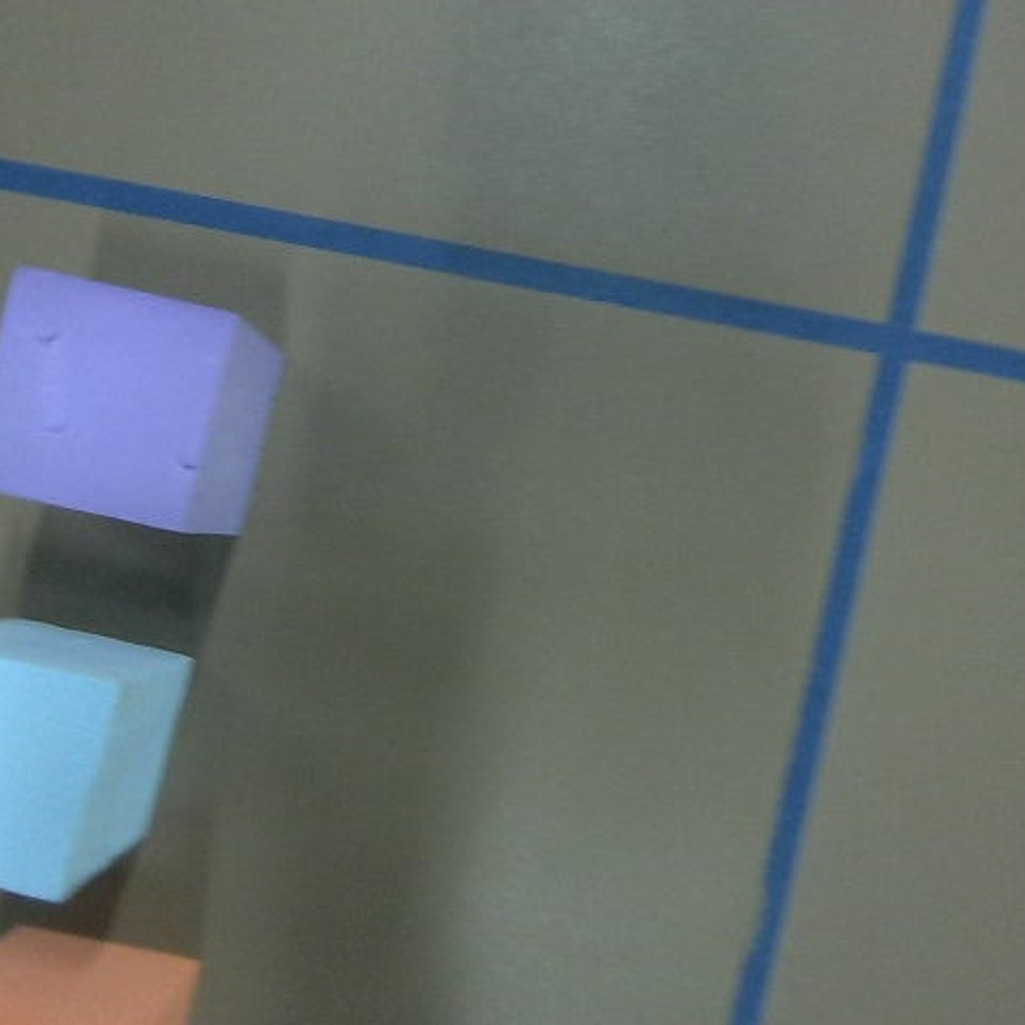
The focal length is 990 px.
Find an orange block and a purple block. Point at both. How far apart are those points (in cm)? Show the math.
Orange block: at (37, 976), depth ≈ 28.7 cm
Purple block: at (127, 400), depth ≈ 26.0 cm
Difference in the image plane ≈ 17.0 cm
Depth difference = 28.7 − 26.0 = 2.7 cm
Total distance = √(difference in the image plane² + depth difference²) = √(17.0² + 2.7²) = 17.2 cm
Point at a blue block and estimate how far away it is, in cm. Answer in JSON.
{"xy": [26, 731], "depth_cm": 25.3}
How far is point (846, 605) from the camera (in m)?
0.322
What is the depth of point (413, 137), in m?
0.324
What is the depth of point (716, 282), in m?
0.324
